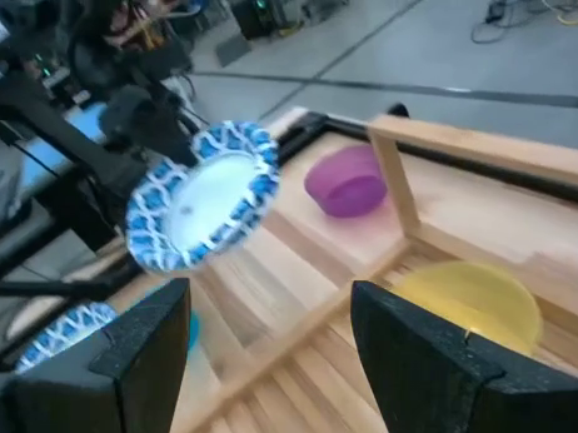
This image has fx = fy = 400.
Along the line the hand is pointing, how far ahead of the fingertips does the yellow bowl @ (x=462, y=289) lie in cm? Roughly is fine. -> Approx. 22 cm.
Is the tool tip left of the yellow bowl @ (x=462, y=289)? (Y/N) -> Y.
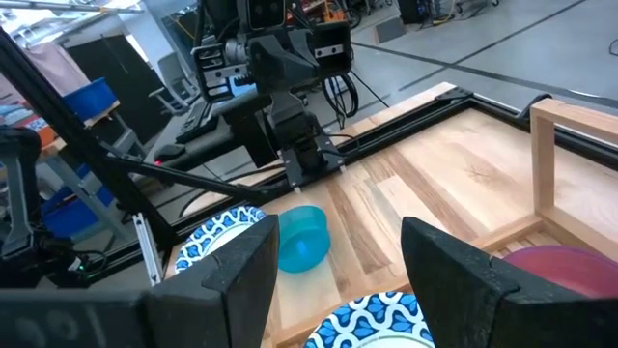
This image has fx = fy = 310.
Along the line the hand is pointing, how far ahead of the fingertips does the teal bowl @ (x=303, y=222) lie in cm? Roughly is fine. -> Approx. 36 cm.
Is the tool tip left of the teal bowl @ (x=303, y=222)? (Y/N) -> N.
